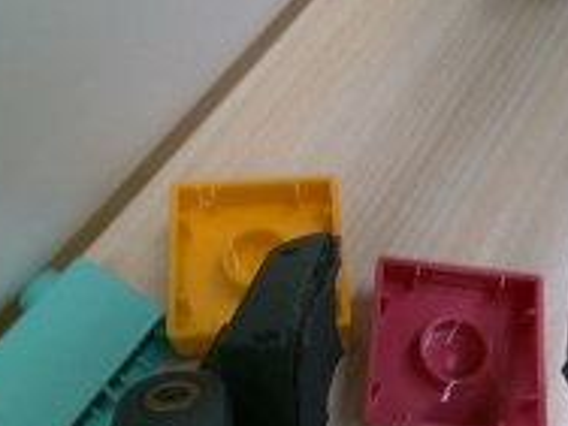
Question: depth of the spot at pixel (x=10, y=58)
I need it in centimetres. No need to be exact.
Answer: 10 cm

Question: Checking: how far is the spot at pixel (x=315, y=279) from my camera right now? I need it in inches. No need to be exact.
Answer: 4 in

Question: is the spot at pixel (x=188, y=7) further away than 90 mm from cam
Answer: yes

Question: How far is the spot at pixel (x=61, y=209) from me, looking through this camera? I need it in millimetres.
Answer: 124 mm

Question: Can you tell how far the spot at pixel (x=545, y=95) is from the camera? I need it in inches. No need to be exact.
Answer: 6 in

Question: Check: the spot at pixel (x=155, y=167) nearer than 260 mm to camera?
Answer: yes

